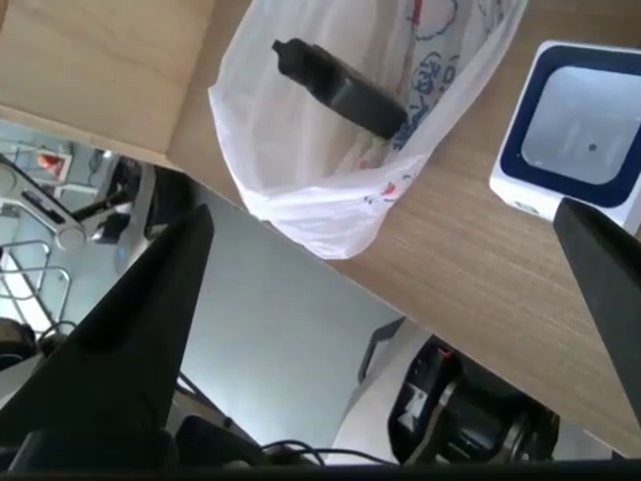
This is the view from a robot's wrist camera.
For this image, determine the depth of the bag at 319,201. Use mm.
The depth is 348 mm.
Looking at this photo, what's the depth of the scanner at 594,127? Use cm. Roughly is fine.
Roughly 26 cm from the viewpoint.
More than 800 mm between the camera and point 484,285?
No.
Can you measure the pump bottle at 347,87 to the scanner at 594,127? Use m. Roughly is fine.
About 0.19 m apart.
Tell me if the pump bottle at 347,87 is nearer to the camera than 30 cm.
No.
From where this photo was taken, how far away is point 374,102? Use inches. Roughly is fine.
The depth is 15 in.
